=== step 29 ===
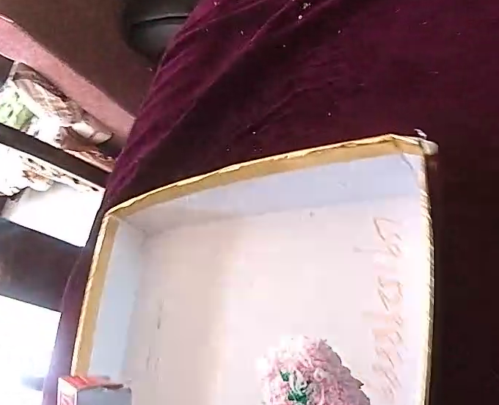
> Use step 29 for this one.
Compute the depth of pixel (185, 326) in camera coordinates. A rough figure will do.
11in
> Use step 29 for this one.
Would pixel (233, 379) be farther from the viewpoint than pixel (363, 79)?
No
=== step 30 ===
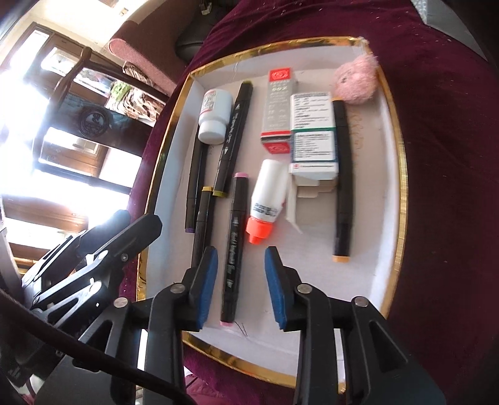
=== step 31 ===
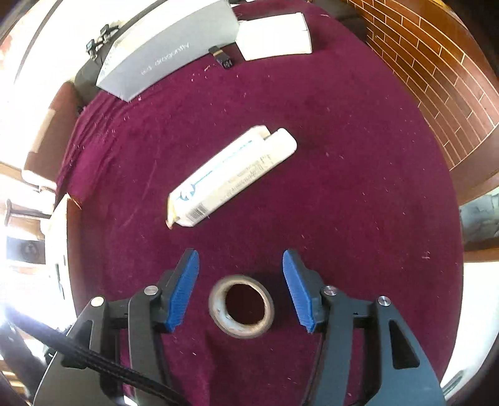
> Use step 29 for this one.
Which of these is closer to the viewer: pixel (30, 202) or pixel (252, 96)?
Pixel (252, 96)
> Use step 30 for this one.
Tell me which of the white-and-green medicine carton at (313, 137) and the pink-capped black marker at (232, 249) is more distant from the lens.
The pink-capped black marker
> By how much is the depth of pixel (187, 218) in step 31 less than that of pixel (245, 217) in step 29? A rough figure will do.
4in
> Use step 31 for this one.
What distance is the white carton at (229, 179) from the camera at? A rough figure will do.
6in
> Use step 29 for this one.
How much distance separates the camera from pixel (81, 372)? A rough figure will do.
11in
